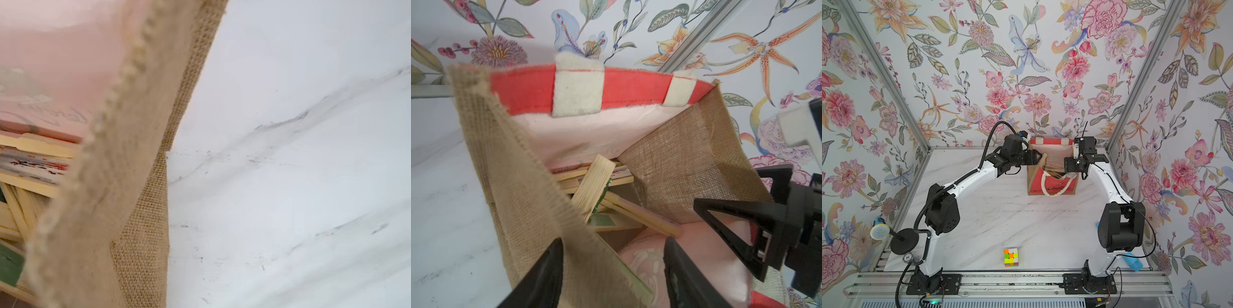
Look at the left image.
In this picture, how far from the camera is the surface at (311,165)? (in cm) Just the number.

31.8

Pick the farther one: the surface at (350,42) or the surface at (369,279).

surface at (350,42)

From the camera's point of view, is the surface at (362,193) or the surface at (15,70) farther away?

surface at (362,193)

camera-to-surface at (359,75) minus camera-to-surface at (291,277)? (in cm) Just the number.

6.7

